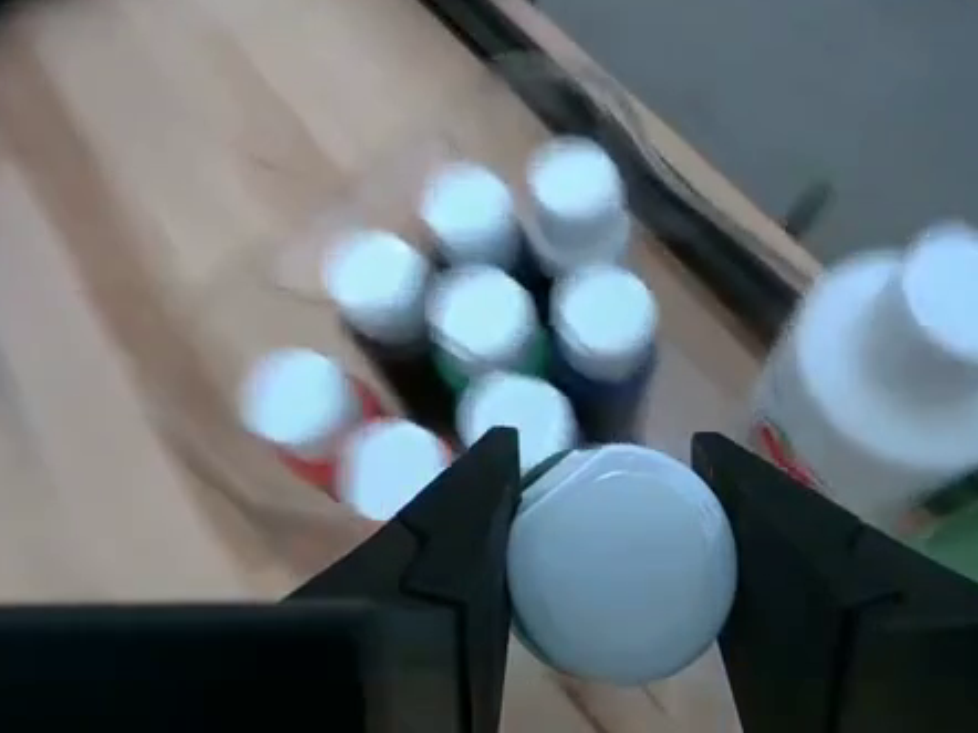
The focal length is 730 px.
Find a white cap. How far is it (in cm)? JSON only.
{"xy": [618, 556], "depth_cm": 8.2}
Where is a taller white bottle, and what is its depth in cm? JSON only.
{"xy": [910, 388], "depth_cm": 14.7}
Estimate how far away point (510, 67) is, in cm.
38.1
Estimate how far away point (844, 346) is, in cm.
15.7
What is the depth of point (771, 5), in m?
1.511
